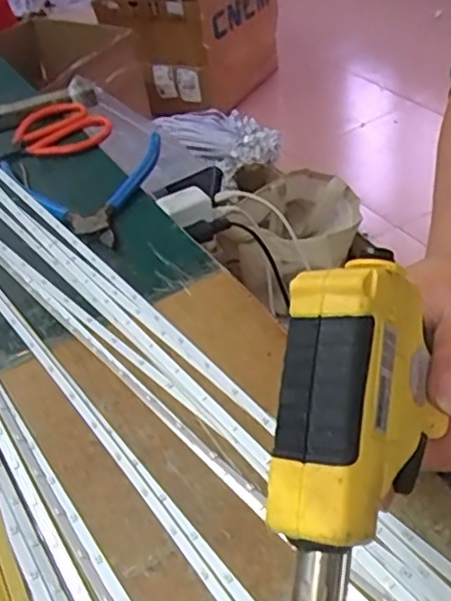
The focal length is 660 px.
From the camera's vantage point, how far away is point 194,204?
58.9 centimetres

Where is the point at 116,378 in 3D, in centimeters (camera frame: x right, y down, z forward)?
(-6.0, 4.3, 36.2)

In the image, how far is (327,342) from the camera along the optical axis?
19.3 centimetres

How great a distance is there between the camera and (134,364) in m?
0.361

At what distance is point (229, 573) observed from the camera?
0.267 m

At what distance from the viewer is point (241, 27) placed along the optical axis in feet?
6.728

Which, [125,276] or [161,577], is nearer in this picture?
[161,577]

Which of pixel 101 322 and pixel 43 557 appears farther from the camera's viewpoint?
pixel 101 322

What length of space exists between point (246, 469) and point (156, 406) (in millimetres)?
57

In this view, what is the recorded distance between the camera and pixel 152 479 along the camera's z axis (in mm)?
305

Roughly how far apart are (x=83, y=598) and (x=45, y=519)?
4.3cm

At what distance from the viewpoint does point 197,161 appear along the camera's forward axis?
1219 mm

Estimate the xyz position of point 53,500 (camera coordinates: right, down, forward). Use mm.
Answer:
(-79, 92, 299)

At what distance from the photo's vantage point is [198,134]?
4.168 feet

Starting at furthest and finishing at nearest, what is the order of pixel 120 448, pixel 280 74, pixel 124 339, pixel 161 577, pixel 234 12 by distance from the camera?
pixel 280 74 > pixel 234 12 > pixel 124 339 > pixel 120 448 > pixel 161 577

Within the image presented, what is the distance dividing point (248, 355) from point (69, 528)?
0.436 feet

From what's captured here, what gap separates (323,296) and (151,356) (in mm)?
180

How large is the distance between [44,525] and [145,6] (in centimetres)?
192.0

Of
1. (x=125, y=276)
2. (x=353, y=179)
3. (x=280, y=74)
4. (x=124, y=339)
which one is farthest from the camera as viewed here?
(x=353, y=179)

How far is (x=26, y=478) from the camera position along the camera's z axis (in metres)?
0.309

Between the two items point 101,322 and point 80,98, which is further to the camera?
point 80,98

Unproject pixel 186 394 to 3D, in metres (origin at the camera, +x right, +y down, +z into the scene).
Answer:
(-0.020, 0.049, 0.339)

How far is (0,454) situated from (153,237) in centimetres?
18.9
